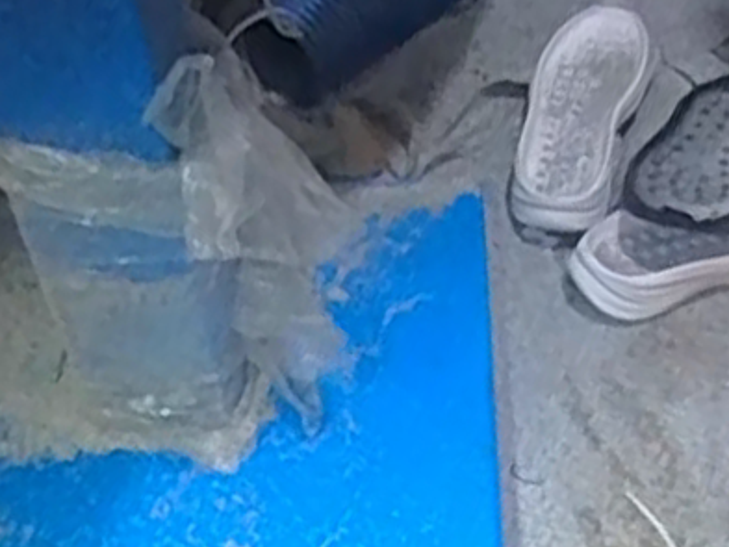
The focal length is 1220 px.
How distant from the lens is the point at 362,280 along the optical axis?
40.18 inches

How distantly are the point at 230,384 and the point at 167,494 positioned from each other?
0.304ft

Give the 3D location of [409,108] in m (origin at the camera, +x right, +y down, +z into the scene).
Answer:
(0.044, -0.164, 1.222)

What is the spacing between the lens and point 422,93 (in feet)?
4.108

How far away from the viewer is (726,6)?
4.455 ft

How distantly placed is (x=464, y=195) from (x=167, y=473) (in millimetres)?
363

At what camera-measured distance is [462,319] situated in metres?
1.011

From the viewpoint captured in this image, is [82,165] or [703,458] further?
[703,458]

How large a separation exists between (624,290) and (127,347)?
1.388 ft

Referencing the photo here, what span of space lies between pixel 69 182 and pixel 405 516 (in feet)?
1.119

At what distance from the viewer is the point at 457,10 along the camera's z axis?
1.367 meters

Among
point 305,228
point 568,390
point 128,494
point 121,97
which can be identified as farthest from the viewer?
point 568,390

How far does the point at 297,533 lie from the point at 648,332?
14.19 inches

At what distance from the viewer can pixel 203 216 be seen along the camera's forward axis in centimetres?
71.3

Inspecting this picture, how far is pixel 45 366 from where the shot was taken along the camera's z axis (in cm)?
98.1

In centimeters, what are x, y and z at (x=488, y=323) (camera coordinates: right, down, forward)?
(10.4, 4.2, 102.3)

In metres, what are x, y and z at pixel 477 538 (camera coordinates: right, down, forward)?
(0.081, 0.190, 0.872)

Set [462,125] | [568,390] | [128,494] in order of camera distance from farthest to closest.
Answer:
[462,125] → [568,390] → [128,494]

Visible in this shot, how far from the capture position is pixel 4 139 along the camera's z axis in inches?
27.84

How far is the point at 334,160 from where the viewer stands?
115.8 cm

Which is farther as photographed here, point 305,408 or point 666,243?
point 666,243

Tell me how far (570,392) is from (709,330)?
13.9 cm
